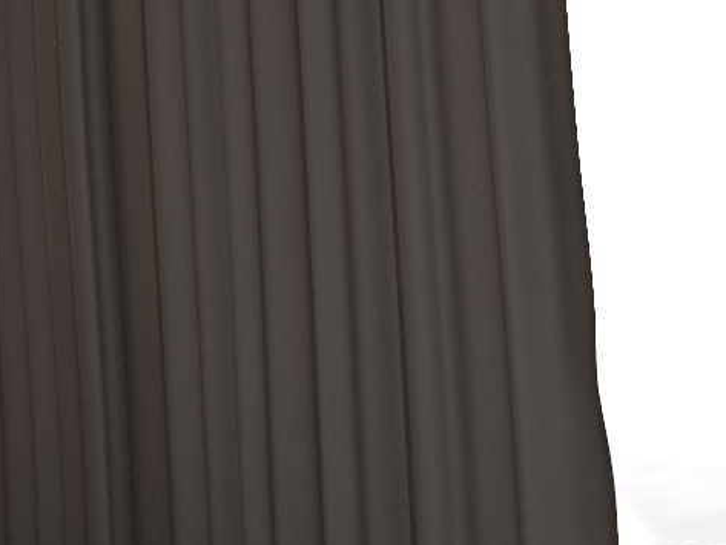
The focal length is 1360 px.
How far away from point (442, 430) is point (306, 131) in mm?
305

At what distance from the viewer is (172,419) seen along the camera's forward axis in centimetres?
143

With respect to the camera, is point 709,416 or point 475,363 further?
point 709,416

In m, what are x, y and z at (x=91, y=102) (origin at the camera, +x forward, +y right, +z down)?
(1.55, -0.31, -0.20)

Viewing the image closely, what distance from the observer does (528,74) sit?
1.10m

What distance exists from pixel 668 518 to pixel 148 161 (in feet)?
8.98

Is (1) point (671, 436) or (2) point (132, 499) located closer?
(2) point (132, 499)

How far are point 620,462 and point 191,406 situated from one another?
3522mm

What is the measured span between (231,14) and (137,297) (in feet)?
1.13

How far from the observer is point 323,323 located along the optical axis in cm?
127

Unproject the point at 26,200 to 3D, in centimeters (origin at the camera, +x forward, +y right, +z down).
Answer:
(162, -40, -9)

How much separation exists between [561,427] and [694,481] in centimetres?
341

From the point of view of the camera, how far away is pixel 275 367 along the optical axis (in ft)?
4.30

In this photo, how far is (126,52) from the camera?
1.48 metres

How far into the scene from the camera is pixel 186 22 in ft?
4.56

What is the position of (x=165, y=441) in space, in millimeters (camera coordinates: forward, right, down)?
(1463, -212, 180)

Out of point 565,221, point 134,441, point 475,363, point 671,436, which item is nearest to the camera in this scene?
point 565,221

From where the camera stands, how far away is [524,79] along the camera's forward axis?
1100 millimetres

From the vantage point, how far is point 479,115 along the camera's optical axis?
3.79ft

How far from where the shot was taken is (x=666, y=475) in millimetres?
4483

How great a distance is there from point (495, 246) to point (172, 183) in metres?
0.42

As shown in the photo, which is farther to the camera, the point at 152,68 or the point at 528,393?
the point at 152,68

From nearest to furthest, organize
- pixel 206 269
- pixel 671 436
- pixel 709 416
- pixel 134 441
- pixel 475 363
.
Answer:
pixel 475 363
pixel 206 269
pixel 134 441
pixel 671 436
pixel 709 416
